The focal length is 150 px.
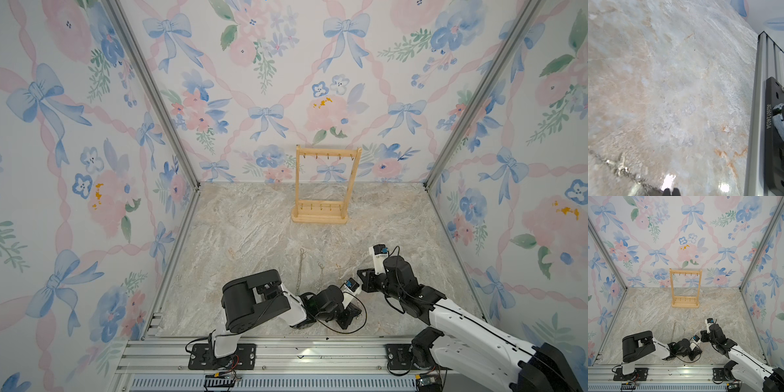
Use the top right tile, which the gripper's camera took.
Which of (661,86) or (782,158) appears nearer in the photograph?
(661,86)

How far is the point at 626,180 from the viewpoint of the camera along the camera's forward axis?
86mm

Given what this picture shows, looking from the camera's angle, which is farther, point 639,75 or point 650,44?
point 650,44

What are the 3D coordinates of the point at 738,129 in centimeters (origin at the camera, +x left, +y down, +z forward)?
(-6.1, 3.5, 17.8)

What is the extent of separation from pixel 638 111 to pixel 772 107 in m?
0.205

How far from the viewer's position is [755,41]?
36.3 cm

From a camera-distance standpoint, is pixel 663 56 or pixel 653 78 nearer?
pixel 653 78

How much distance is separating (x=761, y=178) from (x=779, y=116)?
8.8cm

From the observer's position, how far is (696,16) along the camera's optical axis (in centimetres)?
25.3

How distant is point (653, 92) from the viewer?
0.430 feet

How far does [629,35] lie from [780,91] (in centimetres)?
26.7

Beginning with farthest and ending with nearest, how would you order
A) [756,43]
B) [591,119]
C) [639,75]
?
[756,43], [639,75], [591,119]

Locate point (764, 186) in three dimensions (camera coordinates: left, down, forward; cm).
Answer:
(-8.3, 8.9, 15.8)

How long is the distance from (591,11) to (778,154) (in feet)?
0.804

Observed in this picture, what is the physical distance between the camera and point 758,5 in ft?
1.354

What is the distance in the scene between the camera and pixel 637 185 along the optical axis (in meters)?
0.088

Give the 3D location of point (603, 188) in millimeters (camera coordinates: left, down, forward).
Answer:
(49, 50, 77)

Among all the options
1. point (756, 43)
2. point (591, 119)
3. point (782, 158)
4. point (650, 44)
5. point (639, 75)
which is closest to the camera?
point (591, 119)

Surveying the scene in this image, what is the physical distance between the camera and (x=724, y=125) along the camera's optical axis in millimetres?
166

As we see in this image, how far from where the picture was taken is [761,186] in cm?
15.5

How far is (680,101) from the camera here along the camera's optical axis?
14.6 cm

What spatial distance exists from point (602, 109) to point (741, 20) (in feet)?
1.258
